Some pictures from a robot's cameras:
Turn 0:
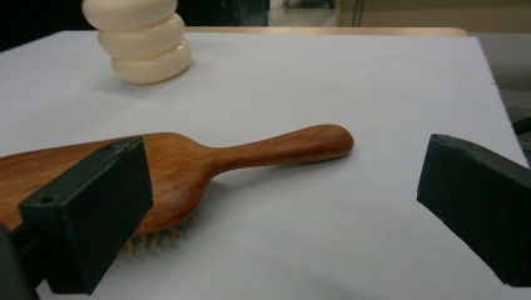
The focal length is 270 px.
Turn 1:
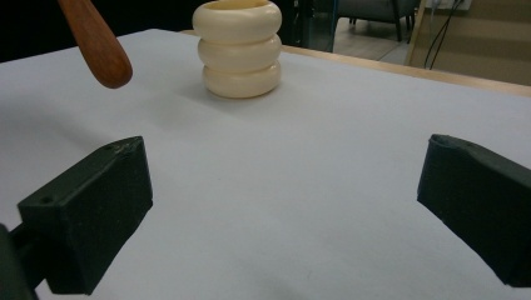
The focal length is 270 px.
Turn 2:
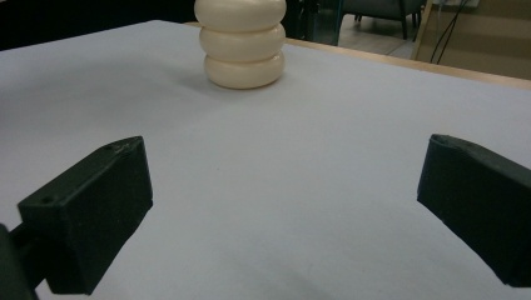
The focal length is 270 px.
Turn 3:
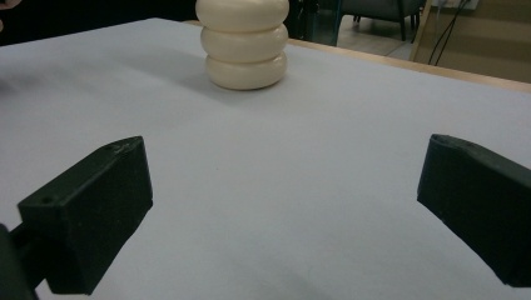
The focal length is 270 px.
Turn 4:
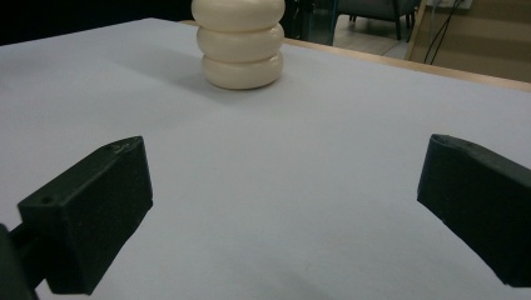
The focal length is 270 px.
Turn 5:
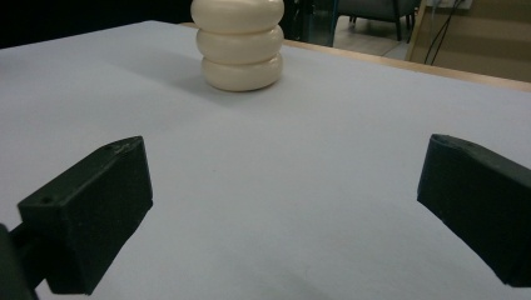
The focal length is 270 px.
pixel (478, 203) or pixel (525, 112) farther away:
Pixel (525, 112)
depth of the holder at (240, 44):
29 cm
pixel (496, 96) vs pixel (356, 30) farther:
Pixel (356, 30)
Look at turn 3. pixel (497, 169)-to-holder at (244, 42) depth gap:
22 cm
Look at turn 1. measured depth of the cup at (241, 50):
30 cm
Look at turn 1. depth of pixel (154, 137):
27 cm
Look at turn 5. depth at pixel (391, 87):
33 cm
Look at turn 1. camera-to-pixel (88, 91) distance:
37 cm
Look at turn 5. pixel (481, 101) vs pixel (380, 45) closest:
Pixel (481, 101)
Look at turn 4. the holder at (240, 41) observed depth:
29 cm
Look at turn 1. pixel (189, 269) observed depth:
16 cm
